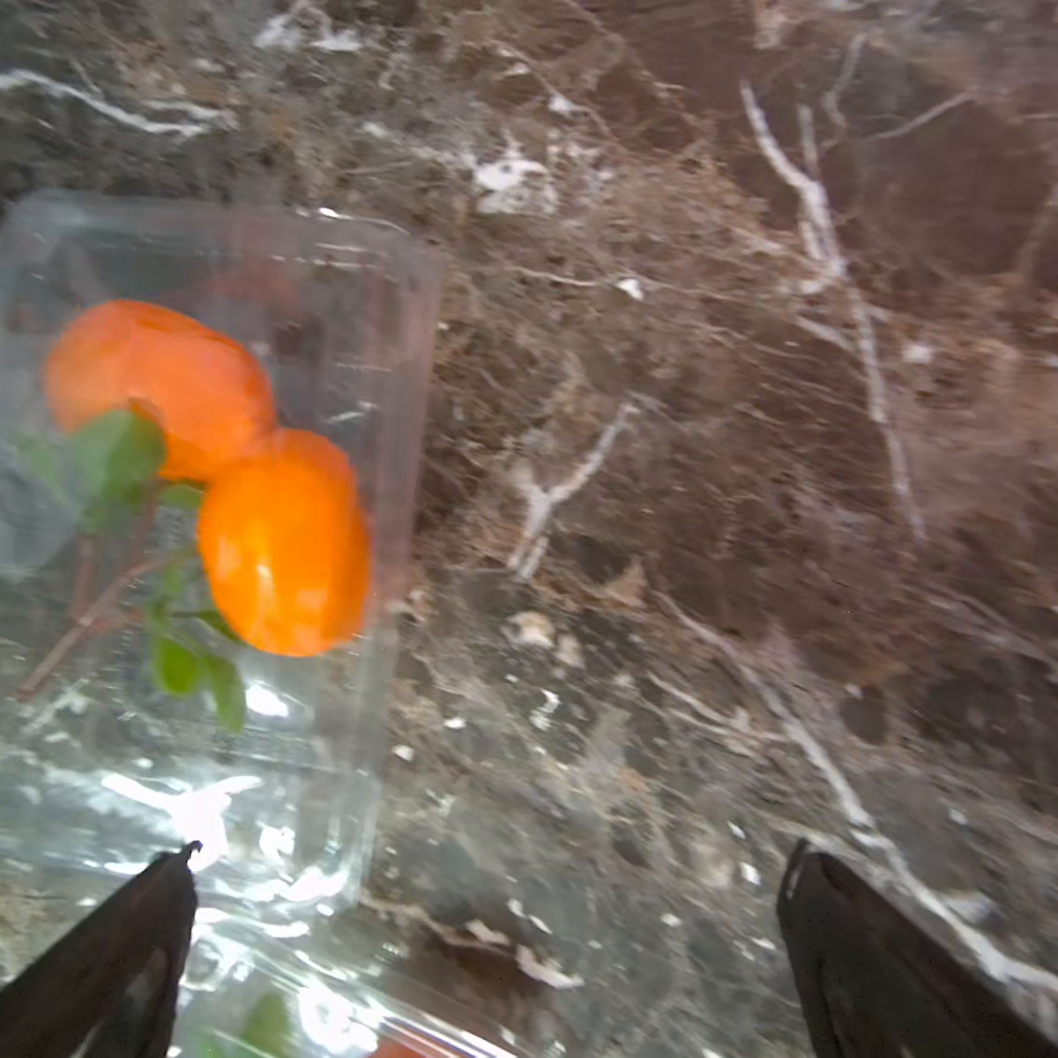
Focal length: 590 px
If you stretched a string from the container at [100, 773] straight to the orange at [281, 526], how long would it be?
5.1 inches.
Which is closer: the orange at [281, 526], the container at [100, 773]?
The orange.
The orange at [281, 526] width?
1.8 inches.
